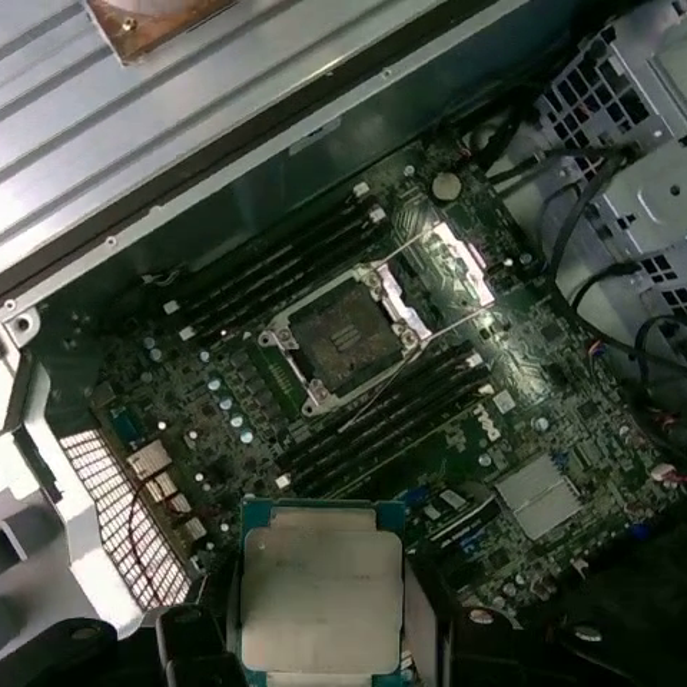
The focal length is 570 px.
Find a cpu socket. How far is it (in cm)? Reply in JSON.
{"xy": [345, 337], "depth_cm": 38.5}
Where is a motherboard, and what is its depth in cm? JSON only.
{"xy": [381, 349], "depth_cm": 38.4}
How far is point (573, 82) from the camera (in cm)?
35.8
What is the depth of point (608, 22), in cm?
32.1
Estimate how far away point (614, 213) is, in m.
0.309
